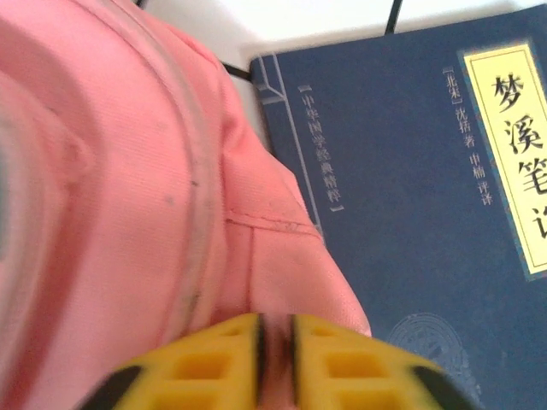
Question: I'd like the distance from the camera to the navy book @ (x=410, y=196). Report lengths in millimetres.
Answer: 128 mm

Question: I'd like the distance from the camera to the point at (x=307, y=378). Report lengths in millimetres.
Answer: 64 mm

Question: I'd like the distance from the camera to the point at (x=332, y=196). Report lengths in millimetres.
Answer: 125 mm

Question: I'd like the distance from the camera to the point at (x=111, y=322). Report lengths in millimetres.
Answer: 77 mm

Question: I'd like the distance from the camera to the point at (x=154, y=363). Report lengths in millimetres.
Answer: 65 mm

